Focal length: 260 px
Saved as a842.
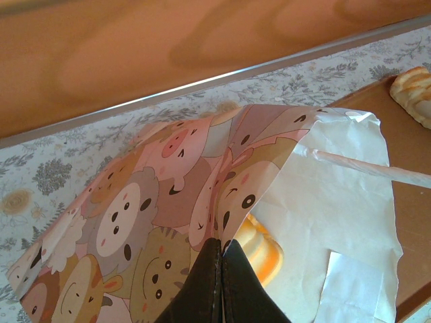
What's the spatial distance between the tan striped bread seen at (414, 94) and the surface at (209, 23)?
34.9 cm

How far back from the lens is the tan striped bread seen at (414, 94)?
41.1 cm

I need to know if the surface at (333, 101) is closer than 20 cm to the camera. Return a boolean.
false

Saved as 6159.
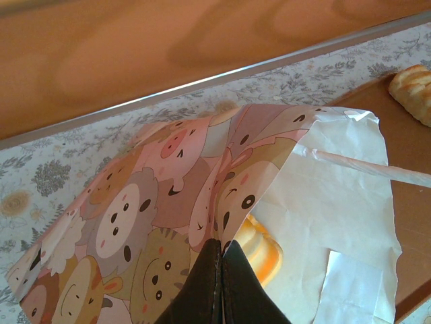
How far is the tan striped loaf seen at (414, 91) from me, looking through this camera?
41.0 cm

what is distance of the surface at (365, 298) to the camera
19.2 cm

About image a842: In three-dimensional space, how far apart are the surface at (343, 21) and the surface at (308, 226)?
51.1 cm

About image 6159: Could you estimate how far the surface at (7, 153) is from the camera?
43.1 cm

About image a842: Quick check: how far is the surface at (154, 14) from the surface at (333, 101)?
32.7 cm

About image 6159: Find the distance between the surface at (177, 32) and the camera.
43.3 cm

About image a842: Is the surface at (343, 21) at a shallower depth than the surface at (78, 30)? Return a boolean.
false

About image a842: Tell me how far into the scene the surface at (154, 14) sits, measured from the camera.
39.7 cm

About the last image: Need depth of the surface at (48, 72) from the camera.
40.7 cm

